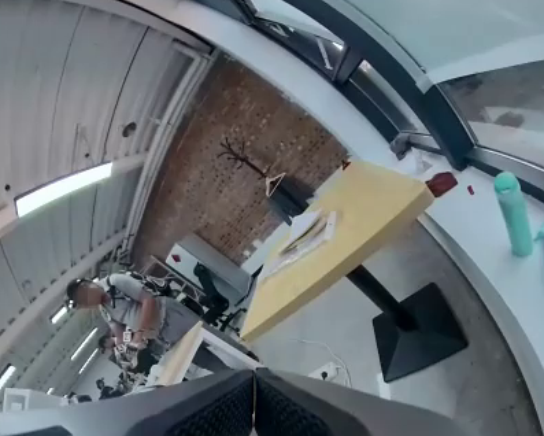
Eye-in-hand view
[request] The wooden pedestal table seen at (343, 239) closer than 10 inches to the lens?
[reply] No.
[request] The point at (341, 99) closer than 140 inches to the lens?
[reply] Yes.
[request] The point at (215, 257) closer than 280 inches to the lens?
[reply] Yes.
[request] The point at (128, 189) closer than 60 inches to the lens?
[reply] No.
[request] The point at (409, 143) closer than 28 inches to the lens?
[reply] No.
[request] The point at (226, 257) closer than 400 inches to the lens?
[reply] Yes.
